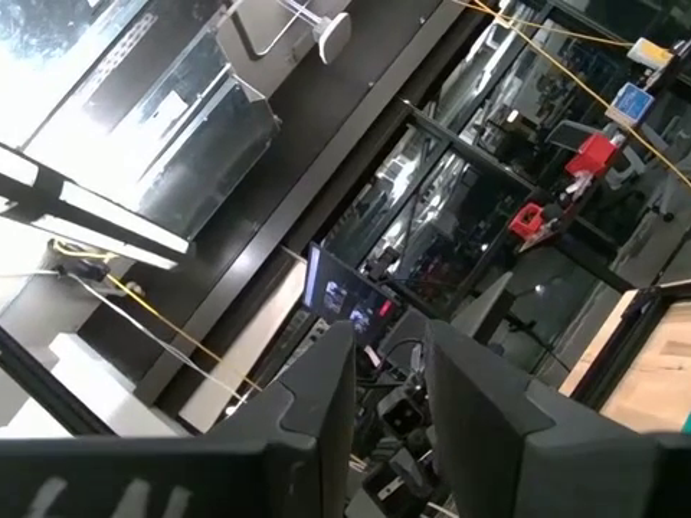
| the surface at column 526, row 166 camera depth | 147 in |
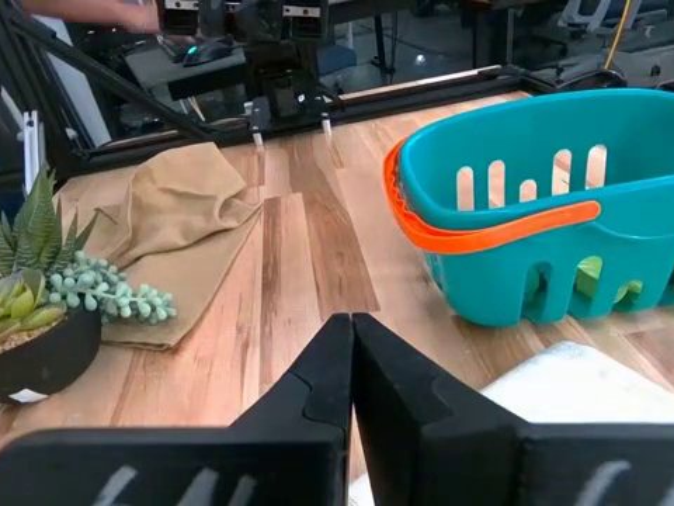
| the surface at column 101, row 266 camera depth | 12 in |
